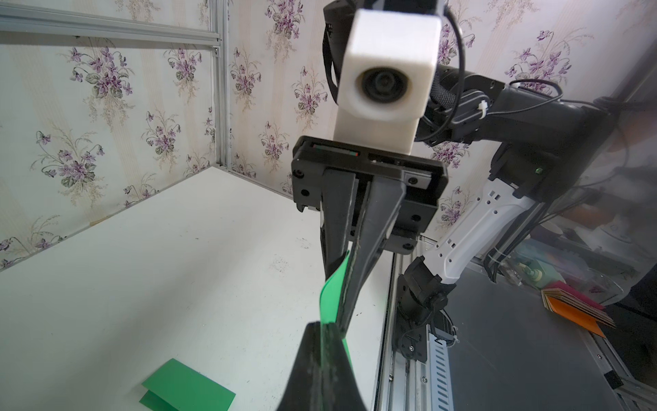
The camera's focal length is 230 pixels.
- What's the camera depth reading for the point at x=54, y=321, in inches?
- about 15.1 in
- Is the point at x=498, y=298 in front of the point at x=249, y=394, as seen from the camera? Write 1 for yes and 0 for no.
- 0
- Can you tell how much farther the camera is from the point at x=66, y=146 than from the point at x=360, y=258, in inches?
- about 14.2 in
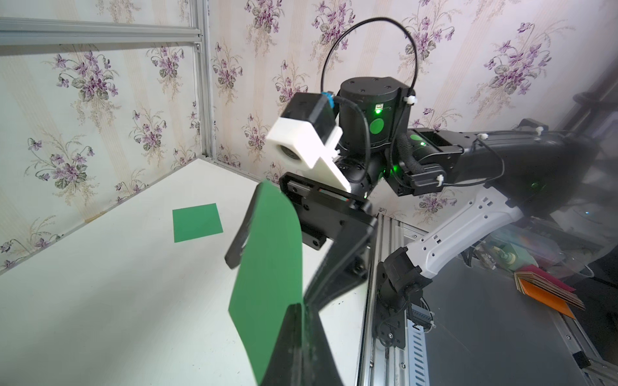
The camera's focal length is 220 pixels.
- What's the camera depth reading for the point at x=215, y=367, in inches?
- about 15.0 in
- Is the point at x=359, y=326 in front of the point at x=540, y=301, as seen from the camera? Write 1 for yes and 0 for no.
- 1
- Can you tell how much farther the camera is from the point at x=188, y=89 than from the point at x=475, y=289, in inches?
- about 3.9 in
